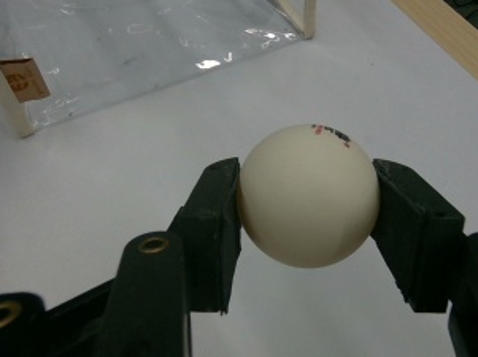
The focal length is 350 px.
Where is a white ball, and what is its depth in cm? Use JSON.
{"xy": [307, 194], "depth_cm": 8.0}
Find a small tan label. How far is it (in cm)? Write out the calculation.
Position in the image: (19, 78)
Opposite edges: (10, 85), (38, 71)
Apparent size = √((38 - 10)² + (85 - 71)²) = 31 px
Actual size ≈ 1.9 cm
Distance from the camera = focal length · actual size / apparent size = 350 · 1.9 / 31 = 21.5 cm
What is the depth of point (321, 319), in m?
0.201
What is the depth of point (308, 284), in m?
0.210
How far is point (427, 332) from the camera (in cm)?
20.6
